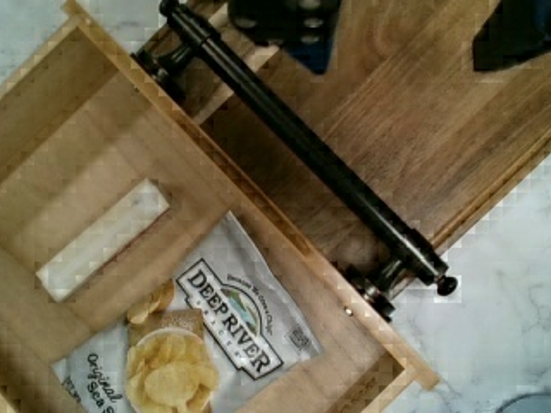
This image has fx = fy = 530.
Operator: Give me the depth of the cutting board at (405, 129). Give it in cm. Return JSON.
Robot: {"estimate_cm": 44.6}
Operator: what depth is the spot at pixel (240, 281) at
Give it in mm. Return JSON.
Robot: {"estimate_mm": 412}
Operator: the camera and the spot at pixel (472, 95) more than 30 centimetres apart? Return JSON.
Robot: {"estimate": true}
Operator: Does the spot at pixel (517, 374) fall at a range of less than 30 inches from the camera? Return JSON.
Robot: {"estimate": true}
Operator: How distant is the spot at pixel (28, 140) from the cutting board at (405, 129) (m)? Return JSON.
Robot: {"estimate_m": 0.314}
